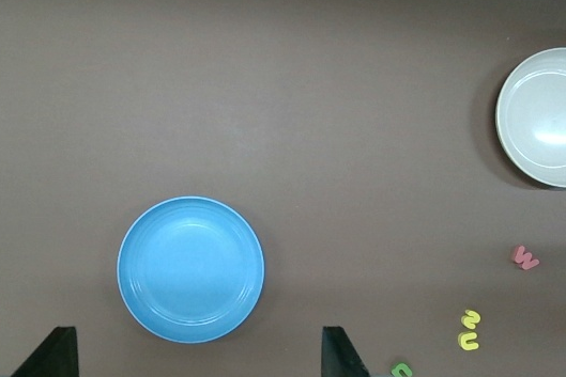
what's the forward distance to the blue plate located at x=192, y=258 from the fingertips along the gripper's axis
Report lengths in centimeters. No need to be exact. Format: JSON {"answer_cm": 40}
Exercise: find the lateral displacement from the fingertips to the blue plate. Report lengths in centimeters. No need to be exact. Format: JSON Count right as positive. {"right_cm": -4}
